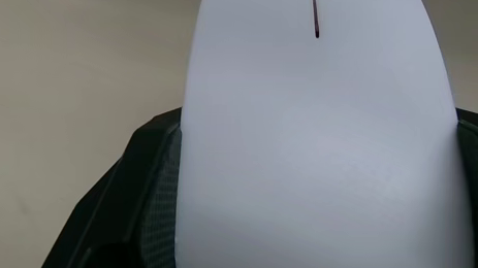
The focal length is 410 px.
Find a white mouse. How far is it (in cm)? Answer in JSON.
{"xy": [325, 211], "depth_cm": 6.9}
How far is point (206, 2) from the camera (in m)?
0.100
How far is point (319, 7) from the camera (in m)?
0.096
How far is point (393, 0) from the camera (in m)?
0.100
